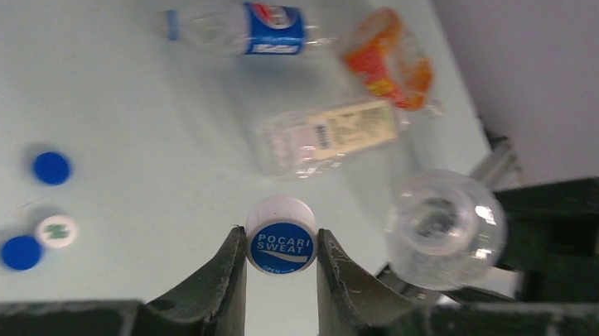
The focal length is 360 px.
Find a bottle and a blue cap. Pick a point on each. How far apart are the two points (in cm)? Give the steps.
Bottle: pixel (226, 28), depth: about 39.3 cm
Blue cap: pixel (21, 250), depth: about 30.1 cm
Offset in the image plane: about 28.0 cm
Depth offset = 39.3 - 30.1 = 9.2 cm
Total distance = sqrt(offset in the image plane^2 + depth offset^2) = sqrt(28.0^2 + 9.2^2) = 29.5 cm
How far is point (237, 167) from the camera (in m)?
0.429
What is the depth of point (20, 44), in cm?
32.2
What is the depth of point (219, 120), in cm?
42.2
